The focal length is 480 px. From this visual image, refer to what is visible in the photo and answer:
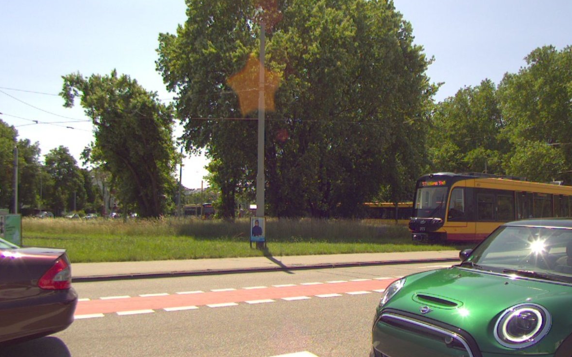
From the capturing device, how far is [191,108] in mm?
30760

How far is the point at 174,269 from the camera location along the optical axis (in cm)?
1233

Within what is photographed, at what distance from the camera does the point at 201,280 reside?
414 inches

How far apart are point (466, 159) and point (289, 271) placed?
7025 cm

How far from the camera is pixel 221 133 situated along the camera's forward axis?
30.4m

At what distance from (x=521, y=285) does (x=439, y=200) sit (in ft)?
63.5

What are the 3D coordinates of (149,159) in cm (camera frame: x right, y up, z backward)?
(-1131, 152, -4018)

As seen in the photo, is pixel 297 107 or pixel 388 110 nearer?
pixel 297 107

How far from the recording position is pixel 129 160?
4110 centimetres

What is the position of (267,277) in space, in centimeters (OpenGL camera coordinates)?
(-43, -220, -1096)

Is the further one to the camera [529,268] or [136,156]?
[136,156]

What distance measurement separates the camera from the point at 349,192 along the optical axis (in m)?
41.3

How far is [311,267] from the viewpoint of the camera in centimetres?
1358

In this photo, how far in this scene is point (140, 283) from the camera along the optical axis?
33.0ft

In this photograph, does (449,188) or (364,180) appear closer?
(449,188)

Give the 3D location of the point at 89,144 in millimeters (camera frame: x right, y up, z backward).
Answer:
(-18681, 3101, -46147)

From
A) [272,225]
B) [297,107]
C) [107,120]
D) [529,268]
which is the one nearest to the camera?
[529,268]

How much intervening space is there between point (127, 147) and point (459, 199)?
28.8m

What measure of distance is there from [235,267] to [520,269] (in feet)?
32.8

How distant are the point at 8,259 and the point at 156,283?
5.97 m

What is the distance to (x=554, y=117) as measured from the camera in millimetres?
55923

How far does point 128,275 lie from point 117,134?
30515mm

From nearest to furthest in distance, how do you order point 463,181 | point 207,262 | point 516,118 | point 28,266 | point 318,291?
point 28,266
point 318,291
point 207,262
point 463,181
point 516,118
